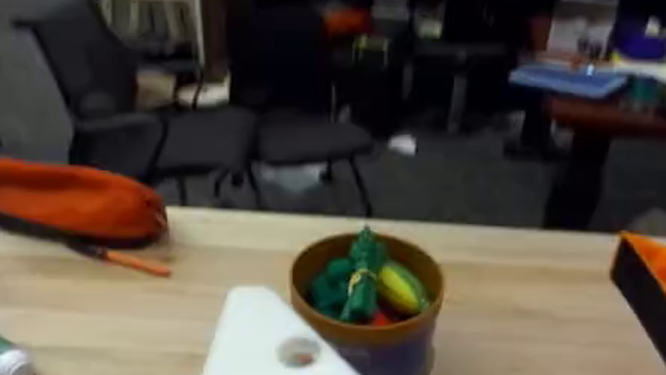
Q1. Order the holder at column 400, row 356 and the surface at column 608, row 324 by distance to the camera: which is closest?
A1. the holder at column 400, row 356

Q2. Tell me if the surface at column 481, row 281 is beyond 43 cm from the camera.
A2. yep

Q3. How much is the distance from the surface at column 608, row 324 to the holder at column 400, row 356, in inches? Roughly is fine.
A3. 10 in

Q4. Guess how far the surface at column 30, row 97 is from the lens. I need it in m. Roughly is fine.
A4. 3.74 m

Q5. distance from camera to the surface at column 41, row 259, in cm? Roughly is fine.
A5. 67 cm

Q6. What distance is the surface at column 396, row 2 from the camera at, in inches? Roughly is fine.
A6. 154 in

